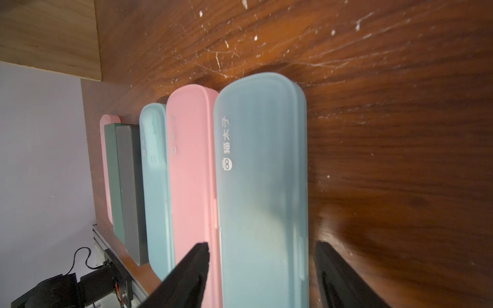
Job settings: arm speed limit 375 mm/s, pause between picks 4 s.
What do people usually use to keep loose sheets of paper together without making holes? A paper clip
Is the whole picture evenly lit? No, the light is uneven, with a glossy reflection on the wood and darker areas elsewhere.
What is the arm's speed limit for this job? 375 mm/s
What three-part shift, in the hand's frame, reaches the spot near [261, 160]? 0.1 centimetres to the left, 3.3 centimetres up, 4.1 centimetres forward
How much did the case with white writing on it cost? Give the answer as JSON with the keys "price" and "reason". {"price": null, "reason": "the photo doesn't show what it cost, so I can't tell"}
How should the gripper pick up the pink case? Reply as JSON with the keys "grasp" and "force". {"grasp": "close the fingers across its narrow width, keeping clear of the cases beside it", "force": "gentle but firm"}
